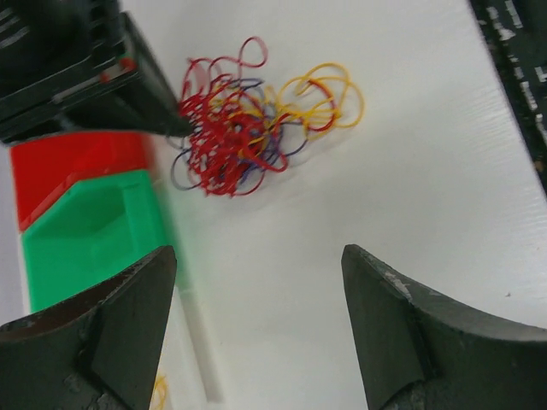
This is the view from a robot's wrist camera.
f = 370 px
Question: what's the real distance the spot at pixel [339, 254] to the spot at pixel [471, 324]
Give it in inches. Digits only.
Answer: 7.9

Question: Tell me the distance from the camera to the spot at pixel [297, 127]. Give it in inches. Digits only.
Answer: 11.7

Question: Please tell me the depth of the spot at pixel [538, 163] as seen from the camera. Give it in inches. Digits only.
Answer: 8.2

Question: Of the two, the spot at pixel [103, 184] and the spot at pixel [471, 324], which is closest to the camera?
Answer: spot at pixel [471, 324]

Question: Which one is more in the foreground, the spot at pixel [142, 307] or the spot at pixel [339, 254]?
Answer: spot at pixel [142, 307]

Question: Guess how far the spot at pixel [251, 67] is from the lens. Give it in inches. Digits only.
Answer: 12.8

